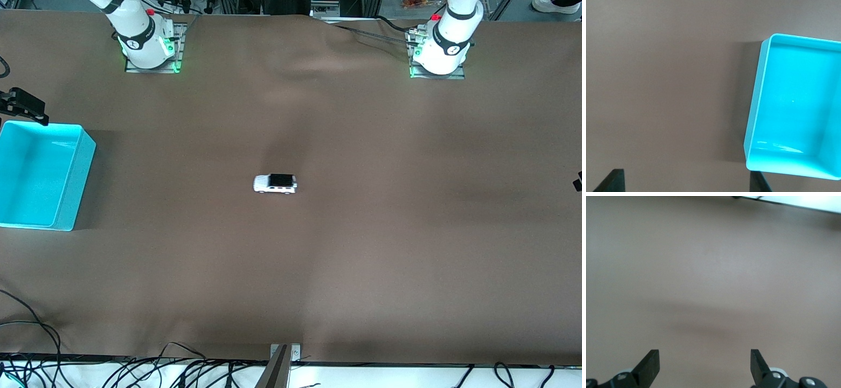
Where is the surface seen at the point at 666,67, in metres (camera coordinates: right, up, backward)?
(-0.125, 0.074, -0.560)

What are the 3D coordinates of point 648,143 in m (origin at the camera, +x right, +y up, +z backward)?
(-0.188, -0.136, -0.604)

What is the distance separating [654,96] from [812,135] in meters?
0.459

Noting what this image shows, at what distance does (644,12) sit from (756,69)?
32.3 centimetres

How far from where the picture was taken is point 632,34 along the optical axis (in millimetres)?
538

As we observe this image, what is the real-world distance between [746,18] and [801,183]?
1.637ft

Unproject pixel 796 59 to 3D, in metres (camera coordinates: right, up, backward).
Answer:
(0.216, 0.097, -0.568)

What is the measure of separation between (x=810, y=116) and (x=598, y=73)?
59.0cm

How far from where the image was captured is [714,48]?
55.4 centimetres

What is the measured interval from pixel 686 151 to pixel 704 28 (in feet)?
1.123

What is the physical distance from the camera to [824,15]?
547mm

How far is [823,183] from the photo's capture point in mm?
650

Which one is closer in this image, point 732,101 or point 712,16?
point 712,16

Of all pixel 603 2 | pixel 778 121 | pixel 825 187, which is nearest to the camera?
pixel 603 2

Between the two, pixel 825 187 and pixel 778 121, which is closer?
pixel 778 121

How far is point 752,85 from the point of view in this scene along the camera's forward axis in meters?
0.578

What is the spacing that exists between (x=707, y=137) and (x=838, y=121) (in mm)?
349

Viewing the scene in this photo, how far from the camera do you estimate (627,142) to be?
1.971 ft

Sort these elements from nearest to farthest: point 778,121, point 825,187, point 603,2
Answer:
point 603,2, point 778,121, point 825,187

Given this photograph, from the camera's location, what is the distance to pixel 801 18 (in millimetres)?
546

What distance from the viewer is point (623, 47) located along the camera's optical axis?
1.785 ft

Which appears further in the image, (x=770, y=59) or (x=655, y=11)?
(x=770, y=59)

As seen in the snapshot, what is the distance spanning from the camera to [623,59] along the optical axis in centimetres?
55.0
